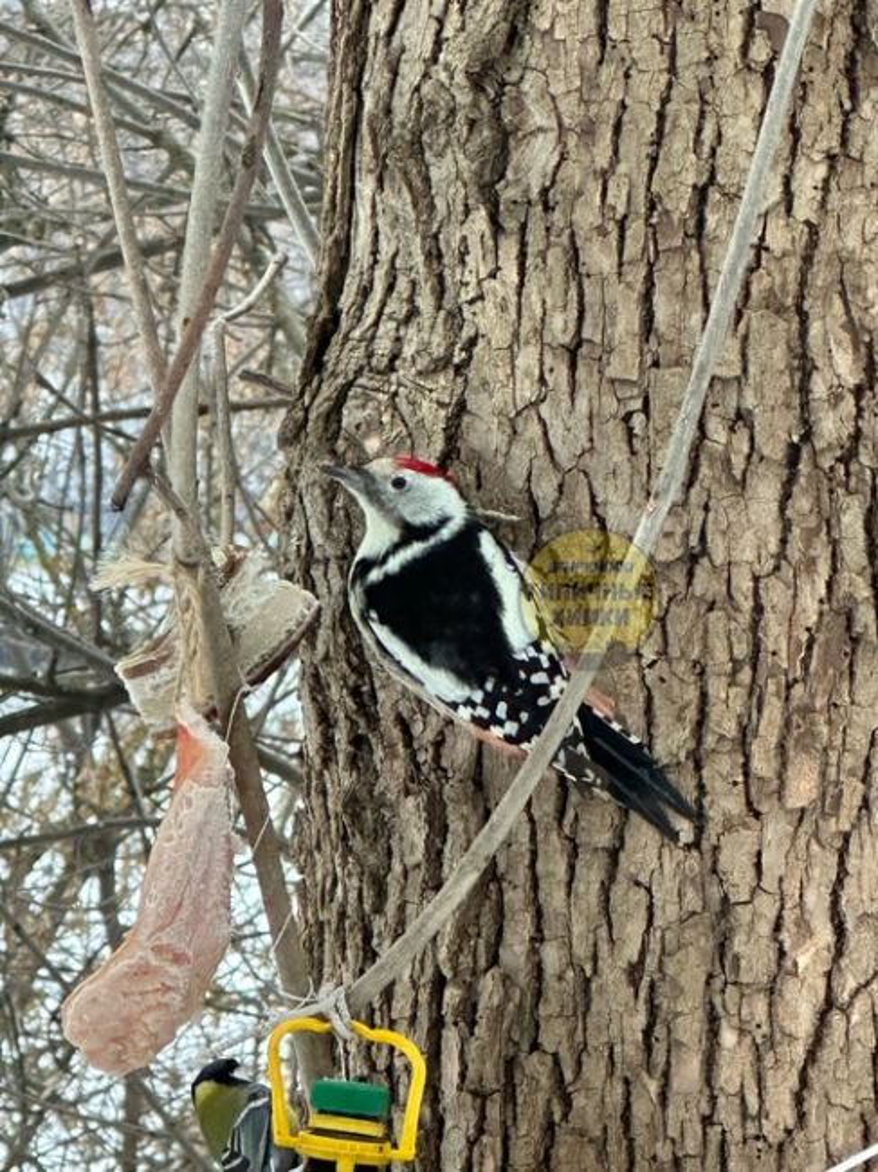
Any idea how far the green block in feeder near x=350, y=1098 is from the woodpecker near x=478, y=633? Tell me briefly. 8.7 inches
What is the distance between the camera and the piece of pink fat? Tell me briefly. About 35.5 inches.
What's the range from the camera to the green block in feeder near x=350, y=1098? Tell me briefly. 33.9 inches.
Measure the yellow plastic bird feeder near x=347, y=1106 to the piece of pink fat near x=166, y=920, straight line. Answer in a sentence. It's about 4.2 inches.
how much deeper in the frame is the point at x=595, y=532 than the yellow plastic bird feeder near x=347, y=1106
Tell me briefly. About 5.4 inches further away.
Measure how far the point at x=851, y=464 and the point at x=595, y=532 are from each other. Answer in a sentence. That's roughly 4.6 inches.
What's the camera's distance to the woodpecker? Tell me briefly. Approximately 38.7 inches.
